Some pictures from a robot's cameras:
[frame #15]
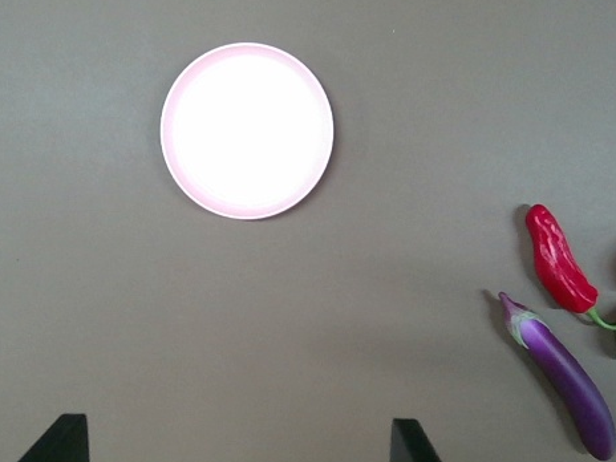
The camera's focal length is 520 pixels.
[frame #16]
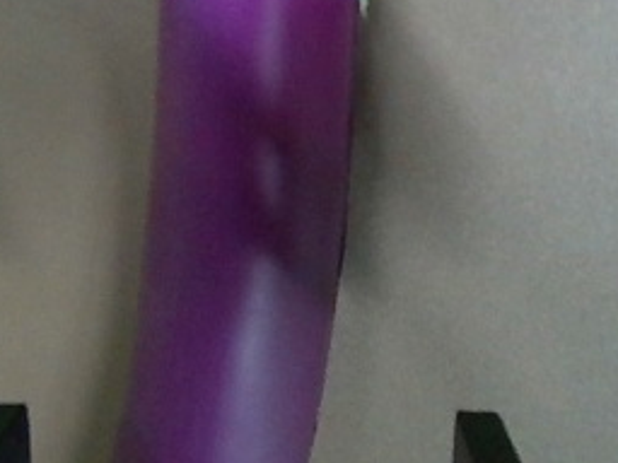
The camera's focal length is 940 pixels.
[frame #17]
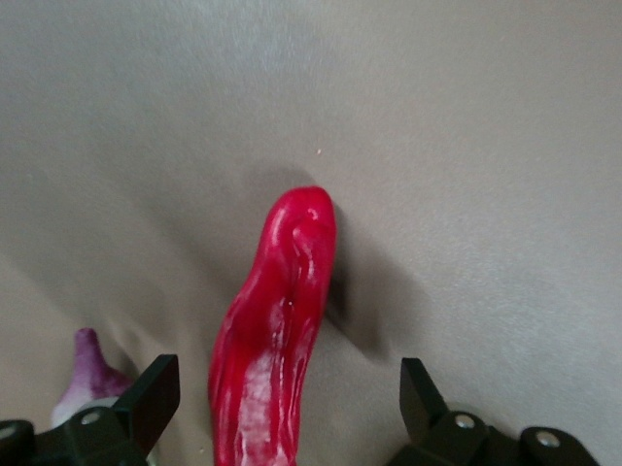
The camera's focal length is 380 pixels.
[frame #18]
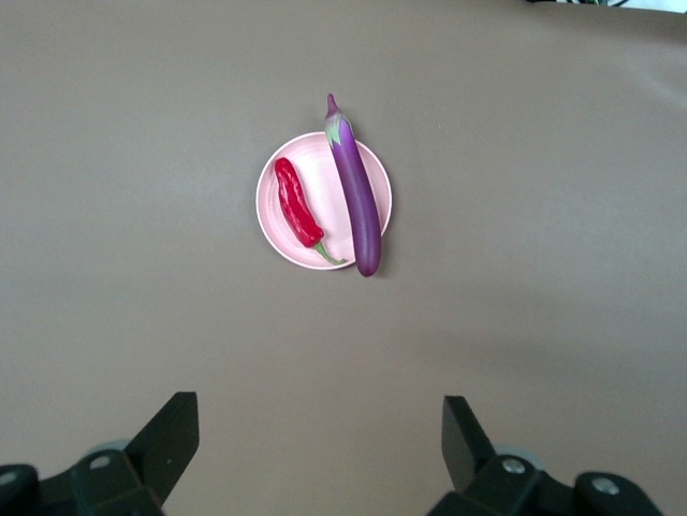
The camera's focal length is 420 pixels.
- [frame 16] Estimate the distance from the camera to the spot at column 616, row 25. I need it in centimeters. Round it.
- 17cm.
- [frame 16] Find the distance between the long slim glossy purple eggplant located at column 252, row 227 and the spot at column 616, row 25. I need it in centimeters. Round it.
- 8cm.
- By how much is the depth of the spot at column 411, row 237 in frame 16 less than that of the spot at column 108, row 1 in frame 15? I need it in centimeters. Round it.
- 40cm.
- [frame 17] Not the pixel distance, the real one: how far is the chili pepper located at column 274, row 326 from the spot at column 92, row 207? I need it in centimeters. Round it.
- 10cm.
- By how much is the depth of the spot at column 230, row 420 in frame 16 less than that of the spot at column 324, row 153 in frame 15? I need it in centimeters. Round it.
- 43cm.
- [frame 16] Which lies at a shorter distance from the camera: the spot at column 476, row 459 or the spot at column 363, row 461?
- The spot at column 476, row 459.
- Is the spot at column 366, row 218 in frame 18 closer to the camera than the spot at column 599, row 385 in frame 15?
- Yes.
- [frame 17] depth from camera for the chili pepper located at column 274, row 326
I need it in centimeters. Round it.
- 13cm.
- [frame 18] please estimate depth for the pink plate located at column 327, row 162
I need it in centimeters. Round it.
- 62cm.
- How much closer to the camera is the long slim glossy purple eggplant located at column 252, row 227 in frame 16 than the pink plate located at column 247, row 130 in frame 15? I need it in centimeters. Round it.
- 45cm.
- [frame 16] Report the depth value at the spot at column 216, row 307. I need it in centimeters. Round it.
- 16cm.
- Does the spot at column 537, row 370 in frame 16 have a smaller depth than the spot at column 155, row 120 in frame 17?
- No.
